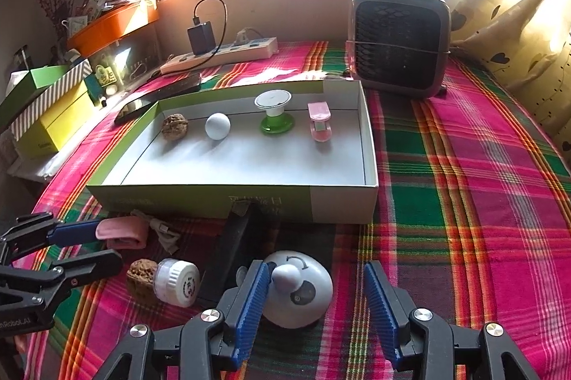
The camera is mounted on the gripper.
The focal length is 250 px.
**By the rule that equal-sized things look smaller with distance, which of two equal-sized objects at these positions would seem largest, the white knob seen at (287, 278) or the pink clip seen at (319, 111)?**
The white knob

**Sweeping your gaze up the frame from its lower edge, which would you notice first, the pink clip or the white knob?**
The white knob

